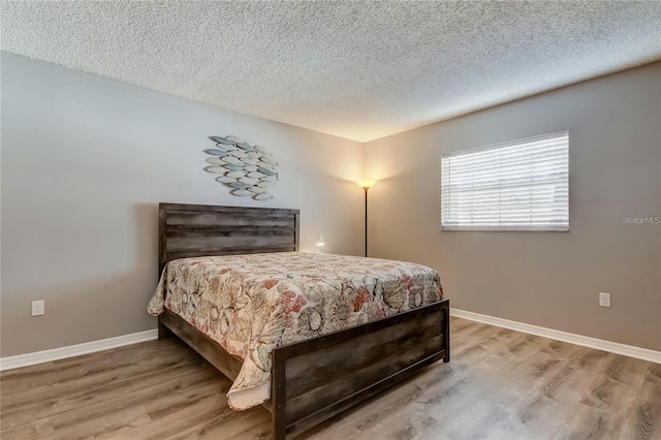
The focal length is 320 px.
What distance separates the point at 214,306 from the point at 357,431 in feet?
3.74

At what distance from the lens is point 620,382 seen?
7.17ft

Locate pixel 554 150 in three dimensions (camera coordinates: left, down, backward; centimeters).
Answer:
(-217, -68, -310)

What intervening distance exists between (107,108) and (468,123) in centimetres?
374

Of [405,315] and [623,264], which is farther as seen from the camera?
[623,264]

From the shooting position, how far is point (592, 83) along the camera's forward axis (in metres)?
2.87

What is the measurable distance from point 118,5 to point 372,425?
2848mm

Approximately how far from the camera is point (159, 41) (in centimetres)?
229

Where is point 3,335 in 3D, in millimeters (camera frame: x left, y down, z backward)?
(2489, 877, -2428)

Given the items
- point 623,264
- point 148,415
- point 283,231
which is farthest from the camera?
point 283,231

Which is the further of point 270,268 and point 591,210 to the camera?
point 591,210

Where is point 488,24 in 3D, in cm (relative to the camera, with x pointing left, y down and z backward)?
(-103, -128, -209)

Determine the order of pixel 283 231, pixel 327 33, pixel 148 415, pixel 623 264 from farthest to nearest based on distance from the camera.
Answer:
pixel 283 231 > pixel 623 264 > pixel 327 33 > pixel 148 415

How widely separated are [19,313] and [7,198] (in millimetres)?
891

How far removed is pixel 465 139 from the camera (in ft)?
12.4

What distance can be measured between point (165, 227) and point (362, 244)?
9.48 feet

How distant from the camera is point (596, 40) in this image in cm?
227

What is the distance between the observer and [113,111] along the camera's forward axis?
2900 mm

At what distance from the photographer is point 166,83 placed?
2957 mm

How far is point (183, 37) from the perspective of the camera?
2.24 metres

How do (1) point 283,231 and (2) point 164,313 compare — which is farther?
(1) point 283,231

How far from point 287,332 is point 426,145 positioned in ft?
11.0

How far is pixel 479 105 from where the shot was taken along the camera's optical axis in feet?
11.5
